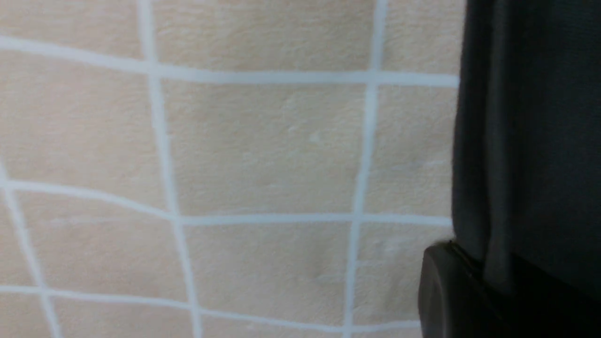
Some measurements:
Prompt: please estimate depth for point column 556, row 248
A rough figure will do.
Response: 0.11 m.

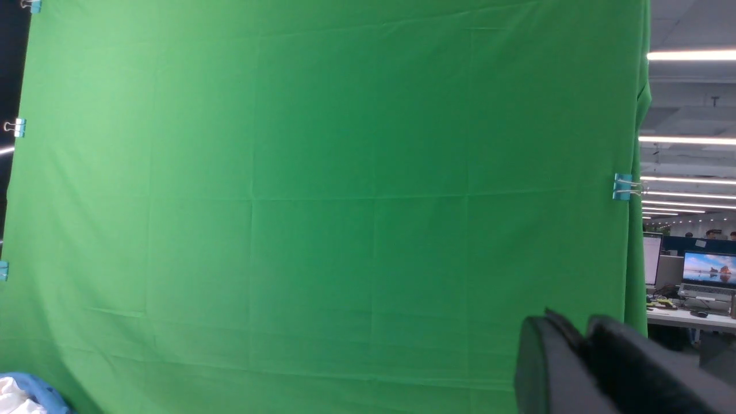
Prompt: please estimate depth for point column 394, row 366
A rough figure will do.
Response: 0.74 m.

